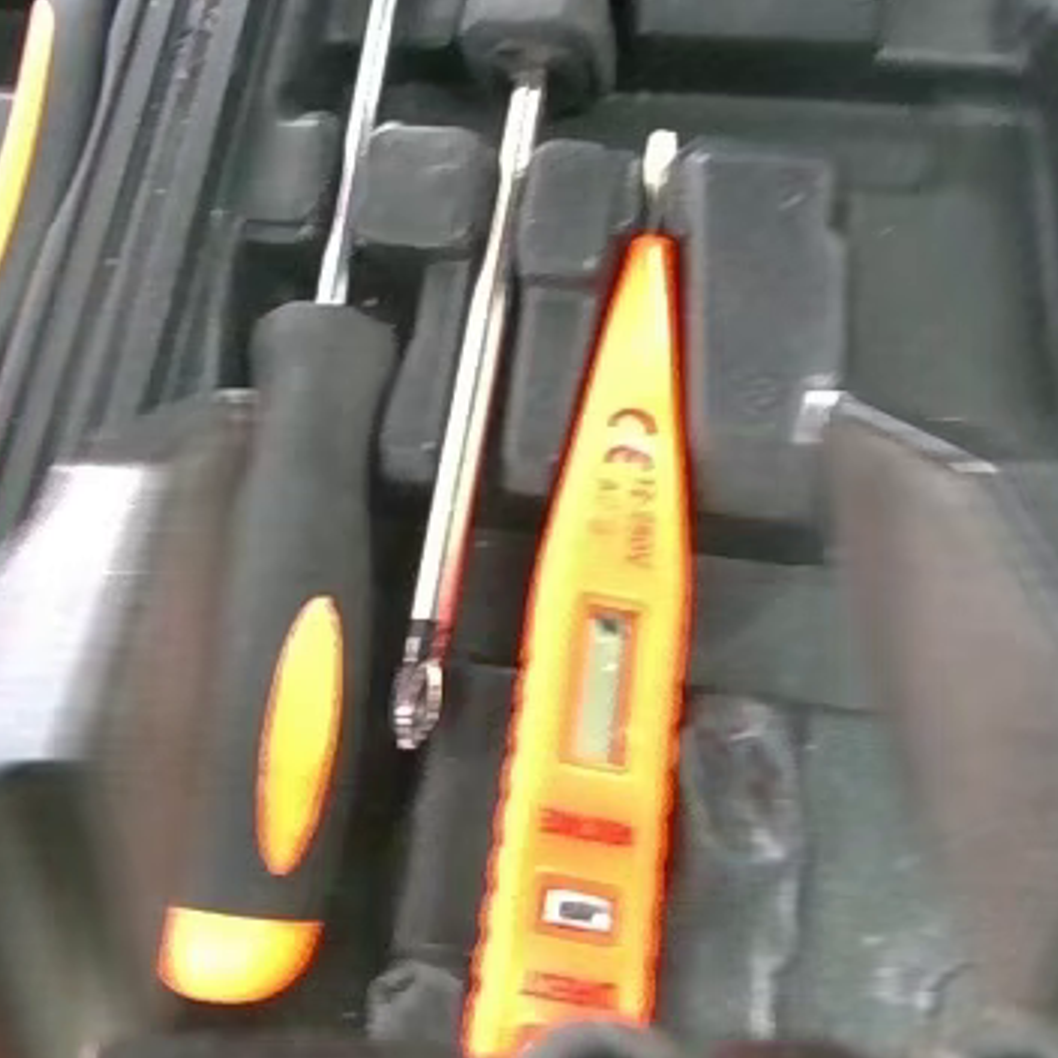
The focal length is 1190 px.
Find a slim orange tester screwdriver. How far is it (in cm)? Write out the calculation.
Pixel: (575, 891)
Edge pixels: (524, 641), (684, 666)
Size in pixels = √((684 - 524)² + (666 - 641)²) = 162 px
Physical size ≈ 1.8 cm
Depth = focal length · physical size / size in pixels = 1190 · 1.8 / 162 = 13.2 cm
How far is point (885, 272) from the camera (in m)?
0.163
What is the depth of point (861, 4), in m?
0.165
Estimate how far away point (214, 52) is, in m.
0.168
